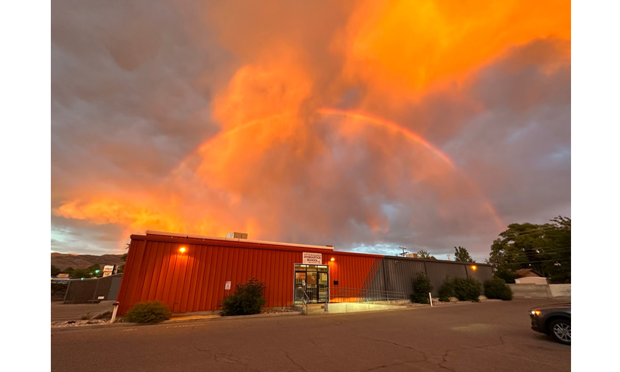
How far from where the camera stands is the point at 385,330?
989 centimetres

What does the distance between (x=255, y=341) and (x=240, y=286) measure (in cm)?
872

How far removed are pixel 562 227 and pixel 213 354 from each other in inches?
2373

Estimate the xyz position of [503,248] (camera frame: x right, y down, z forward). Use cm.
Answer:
(3934, 1265, 5250)

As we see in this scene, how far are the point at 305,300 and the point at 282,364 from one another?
1359cm

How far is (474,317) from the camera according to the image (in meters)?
13.8

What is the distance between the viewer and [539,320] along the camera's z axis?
8016 millimetres

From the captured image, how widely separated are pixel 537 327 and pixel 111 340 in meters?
13.6

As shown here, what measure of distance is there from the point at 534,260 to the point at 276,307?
52987 mm

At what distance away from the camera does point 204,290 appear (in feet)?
51.5

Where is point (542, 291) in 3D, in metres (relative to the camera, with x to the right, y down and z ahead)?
(29.35, 13.25, 32.59)

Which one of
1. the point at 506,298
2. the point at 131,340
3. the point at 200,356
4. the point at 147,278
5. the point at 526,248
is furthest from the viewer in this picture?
the point at 526,248

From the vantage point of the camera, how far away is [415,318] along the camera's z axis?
13.2 meters

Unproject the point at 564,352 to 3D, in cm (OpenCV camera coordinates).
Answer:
(656, 429, 666)

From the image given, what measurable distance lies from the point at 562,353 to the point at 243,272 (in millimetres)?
15329

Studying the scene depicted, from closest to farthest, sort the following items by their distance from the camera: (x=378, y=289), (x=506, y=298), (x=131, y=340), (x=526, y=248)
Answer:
(x=131, y=340)
(x=378, y=289)
(x=506, y=298)
(x=526, y=248)

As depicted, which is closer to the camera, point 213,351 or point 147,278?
point 213,351

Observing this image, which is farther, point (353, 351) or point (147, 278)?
point (147, 278)

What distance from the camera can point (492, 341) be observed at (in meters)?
7.99

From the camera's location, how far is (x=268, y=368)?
5.38 m

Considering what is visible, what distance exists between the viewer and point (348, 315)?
595 inches

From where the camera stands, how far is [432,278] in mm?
27016

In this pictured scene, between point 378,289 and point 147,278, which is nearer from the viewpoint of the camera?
point 147,278
